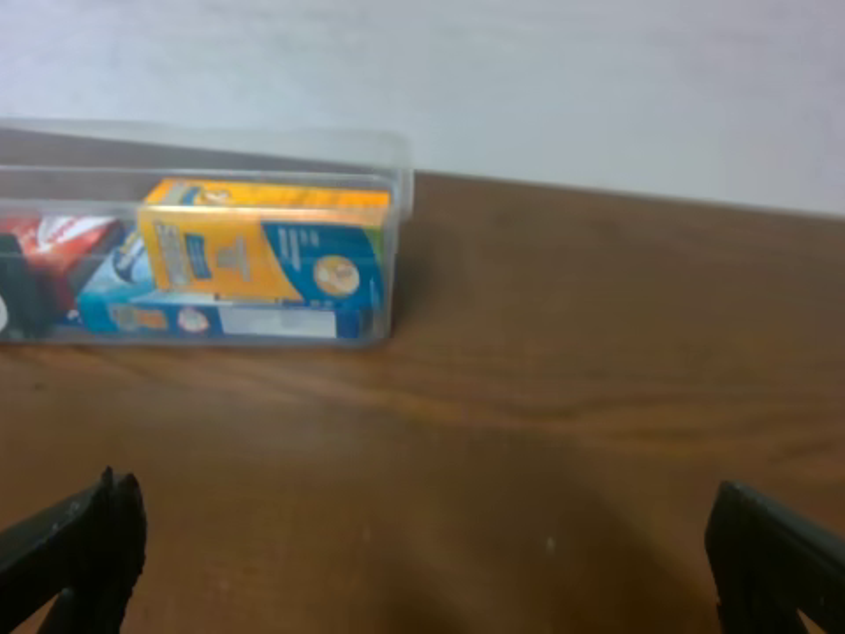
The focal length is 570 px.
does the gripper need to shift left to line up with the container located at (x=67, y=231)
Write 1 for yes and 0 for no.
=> 1
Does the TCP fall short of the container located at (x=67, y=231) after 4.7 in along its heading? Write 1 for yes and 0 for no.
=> 1
